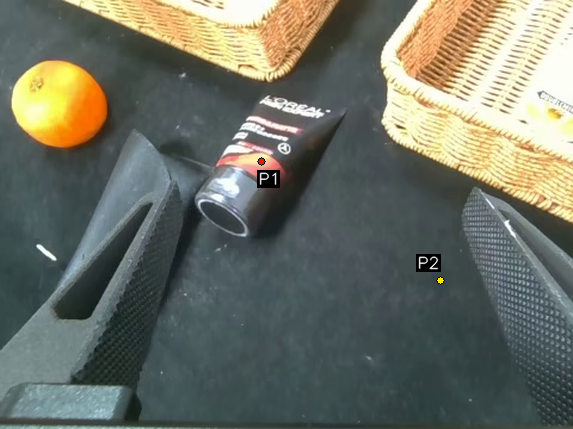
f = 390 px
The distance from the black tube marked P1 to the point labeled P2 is 0.144 metres.
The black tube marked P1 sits 0.271 metres from the camera.
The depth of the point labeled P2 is 0.249 metres.
